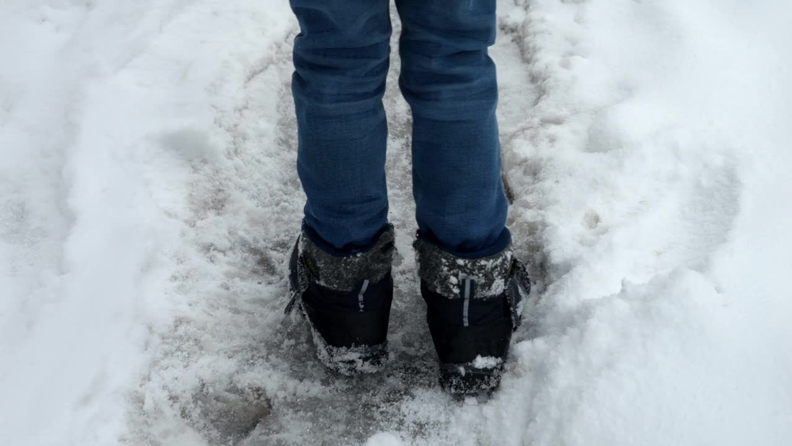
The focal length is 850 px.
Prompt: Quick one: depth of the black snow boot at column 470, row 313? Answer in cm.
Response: about 98.5 cm

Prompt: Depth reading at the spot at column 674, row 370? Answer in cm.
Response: about 89.1 cm

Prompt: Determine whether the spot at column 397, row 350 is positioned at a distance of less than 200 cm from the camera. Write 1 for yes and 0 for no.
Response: 1

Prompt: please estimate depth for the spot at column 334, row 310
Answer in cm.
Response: about 100.9 cm

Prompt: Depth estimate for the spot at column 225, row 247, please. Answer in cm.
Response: about 115.9 cm

